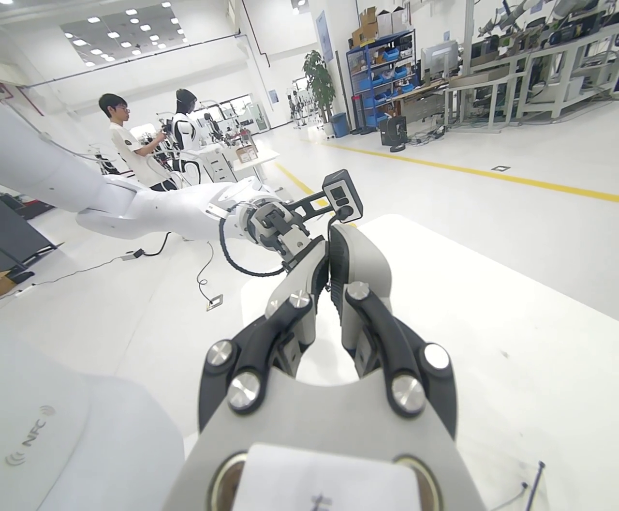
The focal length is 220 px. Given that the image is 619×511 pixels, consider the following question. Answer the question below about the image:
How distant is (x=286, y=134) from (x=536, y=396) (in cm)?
649.7

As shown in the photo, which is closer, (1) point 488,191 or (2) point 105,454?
(2) point 105,454

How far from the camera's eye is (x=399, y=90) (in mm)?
3944

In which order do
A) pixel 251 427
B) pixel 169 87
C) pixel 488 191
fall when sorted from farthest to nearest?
pixel 169 87 > pixel 488 191 > pixel 251 427

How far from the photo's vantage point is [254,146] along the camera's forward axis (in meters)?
2.780

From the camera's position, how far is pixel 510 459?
262 millimetres

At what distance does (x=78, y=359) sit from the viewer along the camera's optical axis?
5.148 feet

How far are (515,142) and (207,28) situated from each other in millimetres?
6752

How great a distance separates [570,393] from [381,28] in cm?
525.0

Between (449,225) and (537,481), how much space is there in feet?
5.392

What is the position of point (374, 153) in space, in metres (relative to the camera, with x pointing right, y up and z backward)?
(0.762, 1.425, -3.567)

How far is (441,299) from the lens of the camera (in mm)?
465

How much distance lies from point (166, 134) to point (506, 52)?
4412 mm

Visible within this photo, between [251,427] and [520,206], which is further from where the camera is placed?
[520,206]

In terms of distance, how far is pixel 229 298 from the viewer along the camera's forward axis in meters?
1.684

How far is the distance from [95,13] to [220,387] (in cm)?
791.6

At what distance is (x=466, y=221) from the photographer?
1.665 meters

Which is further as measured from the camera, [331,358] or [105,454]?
[331,358]

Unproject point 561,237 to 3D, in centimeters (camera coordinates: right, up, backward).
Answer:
(142.7, 1.1, -131.8)

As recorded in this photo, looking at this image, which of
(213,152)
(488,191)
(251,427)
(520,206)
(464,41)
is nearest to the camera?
(251,427)

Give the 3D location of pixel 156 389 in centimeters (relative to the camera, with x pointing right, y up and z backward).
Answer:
(-98.8, -86.4, -124.2)

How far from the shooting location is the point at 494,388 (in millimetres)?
323

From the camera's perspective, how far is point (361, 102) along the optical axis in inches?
172.69
